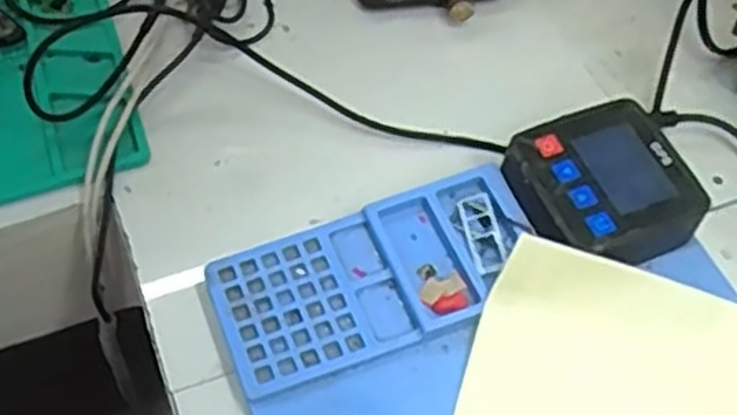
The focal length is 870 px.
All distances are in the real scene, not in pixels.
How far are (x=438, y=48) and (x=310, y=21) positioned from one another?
0.076 meters

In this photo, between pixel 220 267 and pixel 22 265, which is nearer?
pixel 220 267

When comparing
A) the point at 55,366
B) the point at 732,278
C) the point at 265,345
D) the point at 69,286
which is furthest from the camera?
the point at 55,366

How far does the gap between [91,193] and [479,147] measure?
7.96 inches

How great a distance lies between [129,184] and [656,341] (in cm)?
25.9

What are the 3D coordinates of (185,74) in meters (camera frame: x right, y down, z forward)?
(-0.101, -0.073, 0.472)

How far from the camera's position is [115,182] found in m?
0.434

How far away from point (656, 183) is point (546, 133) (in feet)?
0.170

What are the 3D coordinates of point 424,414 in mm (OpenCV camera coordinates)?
(23, 87, 375)

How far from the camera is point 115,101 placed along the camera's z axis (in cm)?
44.8

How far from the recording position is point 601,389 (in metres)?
0.396

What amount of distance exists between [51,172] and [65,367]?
750mm

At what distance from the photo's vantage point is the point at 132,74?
1.484ft

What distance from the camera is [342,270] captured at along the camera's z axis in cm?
40.2

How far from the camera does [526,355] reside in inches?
15.37

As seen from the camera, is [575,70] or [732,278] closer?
[732,278]

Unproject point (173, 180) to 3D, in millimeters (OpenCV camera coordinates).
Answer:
(-101, -14, 443)

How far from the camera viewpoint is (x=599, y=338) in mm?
395

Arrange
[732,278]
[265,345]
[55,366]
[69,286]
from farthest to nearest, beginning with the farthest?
[55,366] → [69,286] → [732,278] → [265,345]

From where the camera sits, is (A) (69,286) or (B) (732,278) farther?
(A) (69,286)

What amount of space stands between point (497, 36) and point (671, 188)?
145 millimetres

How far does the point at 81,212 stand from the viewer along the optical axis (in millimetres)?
434

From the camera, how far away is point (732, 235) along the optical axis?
43.6cm
